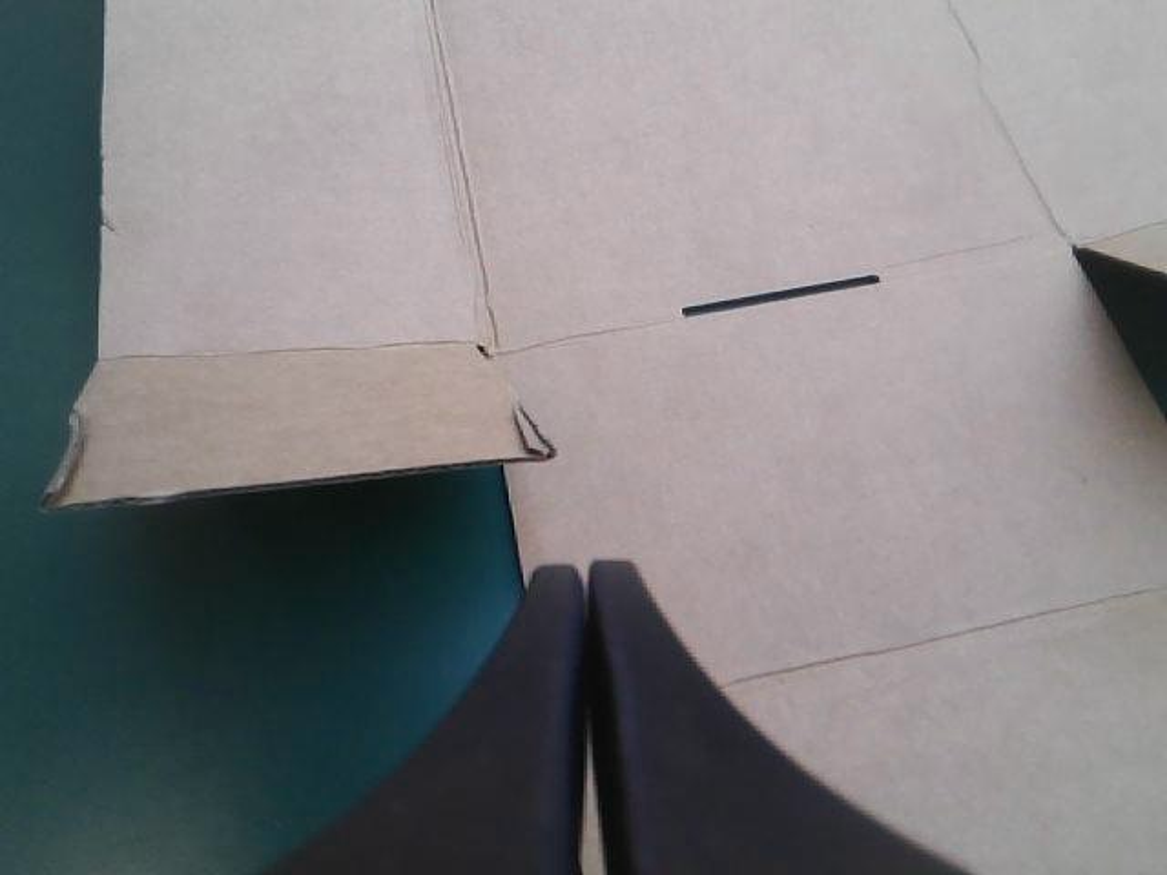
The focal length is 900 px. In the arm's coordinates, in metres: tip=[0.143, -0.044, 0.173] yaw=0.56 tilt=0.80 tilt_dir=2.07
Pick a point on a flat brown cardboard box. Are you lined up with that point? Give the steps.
Flat brown cardboard box: at (764, 456)
Where the gripper would land, going straight down: (565, 712)
Gap right in the image ≈ 0.055 m
Gap up in the image ≈ 0.063 m
Image right, in the arm's axes = (cos(yaw), sin(yaw)) = (cos(0.56), sin(0.56)) = (0.847, 0.531)
Image up, in the arm's axes = (-sin(yaw), cos(yaw)) = (-0.531, 0.847)
Move = gap right · image right + gap up · image up = 0.055 · (0.847, 0.531) + 0.063 · (-0.531, 0.847) = (0.013, 0.083) m
Goal = tip + move = (0.143, -0.044) + (0.013, 0.083) = (0.156, 0.039) m
Distance to move = √(0.013² + 0.083²) = 0.084 m
Lined up (within 0.02 m)? 0.084 ≥ 0.02, so no
